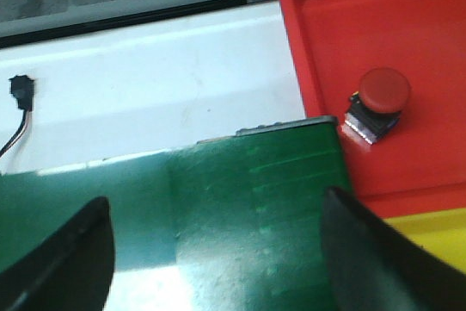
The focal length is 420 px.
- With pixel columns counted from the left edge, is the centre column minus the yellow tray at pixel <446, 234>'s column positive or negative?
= negative
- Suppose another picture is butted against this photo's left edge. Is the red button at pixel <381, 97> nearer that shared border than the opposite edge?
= no
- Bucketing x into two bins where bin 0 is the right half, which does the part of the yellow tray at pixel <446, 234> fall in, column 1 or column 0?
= column 0
